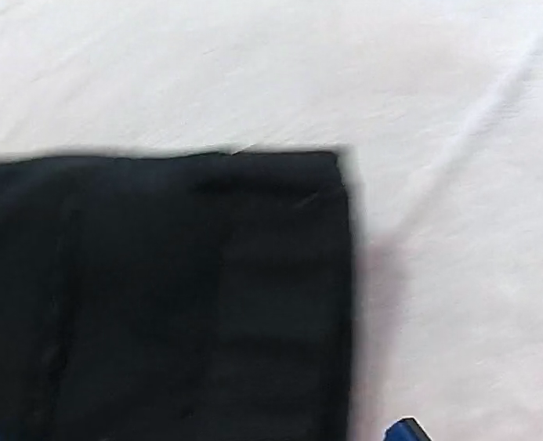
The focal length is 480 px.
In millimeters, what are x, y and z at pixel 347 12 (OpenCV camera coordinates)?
(50, -129, 279)

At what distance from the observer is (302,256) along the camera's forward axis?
17.7cm

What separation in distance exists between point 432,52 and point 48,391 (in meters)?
0.265

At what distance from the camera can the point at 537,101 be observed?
0.230 m

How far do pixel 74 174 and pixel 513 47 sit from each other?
0.252 m

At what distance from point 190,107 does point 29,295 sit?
0.136 meters

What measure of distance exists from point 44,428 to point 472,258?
202mm

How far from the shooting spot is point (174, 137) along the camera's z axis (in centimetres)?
25.9

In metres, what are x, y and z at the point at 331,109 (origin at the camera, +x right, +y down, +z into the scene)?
(0.032, -0.059, 0.249)

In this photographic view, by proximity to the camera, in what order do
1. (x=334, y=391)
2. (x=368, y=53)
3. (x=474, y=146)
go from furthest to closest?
(x=368, y=53)
(x=474, y=146)
(x=334, y=391)

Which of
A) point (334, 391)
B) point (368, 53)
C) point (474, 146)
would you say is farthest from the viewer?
point (368, 53)

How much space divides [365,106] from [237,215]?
0.105 metres

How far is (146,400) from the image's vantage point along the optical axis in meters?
0.179

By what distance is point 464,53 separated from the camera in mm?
251

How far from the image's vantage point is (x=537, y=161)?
0.215 m

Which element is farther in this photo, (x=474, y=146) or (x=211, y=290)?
(x=474, y=146)

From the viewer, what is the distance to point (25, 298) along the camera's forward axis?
197 mm

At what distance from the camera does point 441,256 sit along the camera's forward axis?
20.3 centimetres

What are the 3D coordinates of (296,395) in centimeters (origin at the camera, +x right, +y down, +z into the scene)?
(1.0, 6.3, 16.8)

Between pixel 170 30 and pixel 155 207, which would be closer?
pixel 155 207

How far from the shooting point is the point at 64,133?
0.278 m

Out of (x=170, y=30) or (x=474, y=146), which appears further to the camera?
(x=170, y=30)

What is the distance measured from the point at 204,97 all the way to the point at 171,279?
0.403 feet
